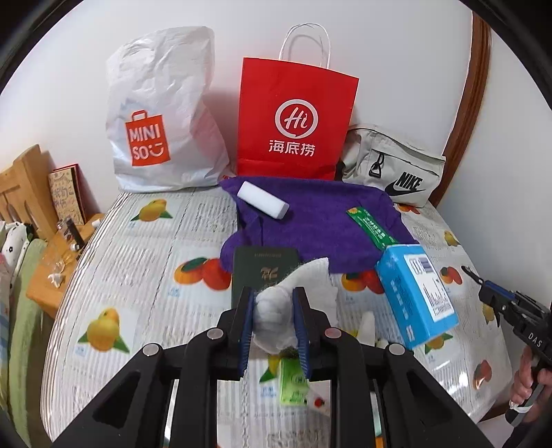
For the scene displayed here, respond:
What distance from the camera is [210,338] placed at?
71 millimetres

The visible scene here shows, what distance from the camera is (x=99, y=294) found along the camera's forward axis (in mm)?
223

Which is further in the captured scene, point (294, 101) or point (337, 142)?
point (337, 142)

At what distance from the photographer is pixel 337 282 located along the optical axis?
304mm

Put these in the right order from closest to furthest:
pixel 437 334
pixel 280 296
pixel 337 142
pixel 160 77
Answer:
1. pixel 280 296
2. pixel 437 334
3. pixel 160 77
4. pixel 337 142

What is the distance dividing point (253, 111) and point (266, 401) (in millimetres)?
458

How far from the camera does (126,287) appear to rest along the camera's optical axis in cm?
24.3

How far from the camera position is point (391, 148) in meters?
0.415

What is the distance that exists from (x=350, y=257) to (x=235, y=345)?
0.851 ft

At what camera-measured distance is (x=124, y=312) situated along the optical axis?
0.715 feet

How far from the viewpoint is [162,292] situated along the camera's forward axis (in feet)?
0.826

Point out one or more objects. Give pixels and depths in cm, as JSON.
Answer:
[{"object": "dark box", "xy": [264, 272], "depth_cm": 22.6}, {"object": "worktop", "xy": [145, 286], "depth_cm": 25.1}, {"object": "white glove", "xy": [276, 321], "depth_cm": 11.2}]

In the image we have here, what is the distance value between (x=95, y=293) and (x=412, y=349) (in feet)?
1.536

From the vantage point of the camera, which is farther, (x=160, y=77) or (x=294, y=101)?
(x=294, y=101)

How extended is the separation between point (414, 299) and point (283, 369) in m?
0.192

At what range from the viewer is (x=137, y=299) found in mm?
236

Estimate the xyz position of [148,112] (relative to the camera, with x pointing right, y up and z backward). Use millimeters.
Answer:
(-200, 205, -253)

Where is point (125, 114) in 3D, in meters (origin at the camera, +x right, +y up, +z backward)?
(-0.253, 0.215, -0.251)
